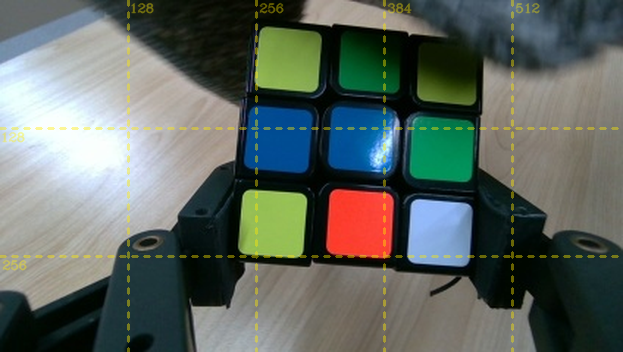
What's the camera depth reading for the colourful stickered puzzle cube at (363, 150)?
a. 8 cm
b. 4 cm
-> a
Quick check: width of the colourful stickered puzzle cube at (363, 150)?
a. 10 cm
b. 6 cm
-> b
